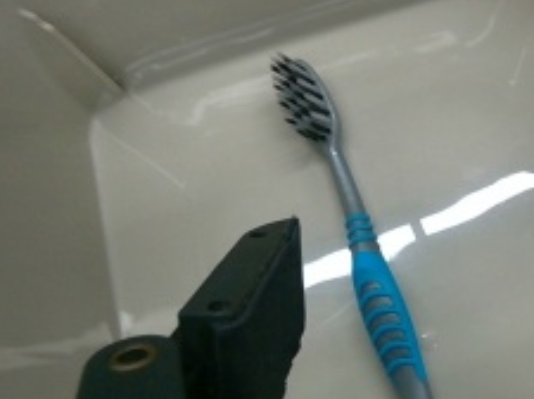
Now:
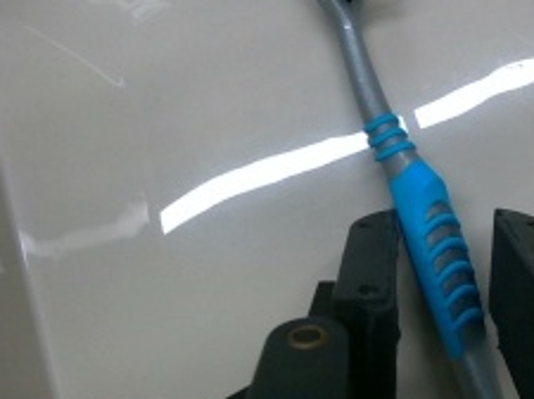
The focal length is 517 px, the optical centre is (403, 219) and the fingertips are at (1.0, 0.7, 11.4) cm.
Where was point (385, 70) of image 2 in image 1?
[373, 183]
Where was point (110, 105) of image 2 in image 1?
[181, 203]
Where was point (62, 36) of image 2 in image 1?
[146, 150]
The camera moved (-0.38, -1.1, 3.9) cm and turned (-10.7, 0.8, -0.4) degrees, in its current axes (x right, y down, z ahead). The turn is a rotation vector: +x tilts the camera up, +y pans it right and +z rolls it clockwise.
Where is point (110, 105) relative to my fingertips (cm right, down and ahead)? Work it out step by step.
Match in image 1: (181, 203)
Lens distortion: small
Corrected for the turn = (181, 203) rotated by (10.7, -0.8, 0.4) degrees = (167, 103)
Shift in x = 167 − 110 = 57 px
Pixels from centre = 167 − 403 = -236 px
Depth = (focal length × move right − pixels from centre × move ahead) / shift = (517 × (-0.38) − (-236) × 3.9) / 57 = (-196.46 − (-920.4)) / 57 = 723.94 / 57 = 12.7 cm
Right of the camera = (x − centre x) × depth / focal length = (110 − 403) × 12.7 / 517 = -7.2 cm
Down from the camera = (y − centre y) × depth / focal length = (105 − 219) × 12.7 / 517 = -2.8 cm
From the fingertips = (right, down, depth) − fingertips = (-7.2, -2.8, 12.7) − (1.0, 0.7, 11.4) = (-8.2, -3.5, 1.3) cm
Between the fingers? no
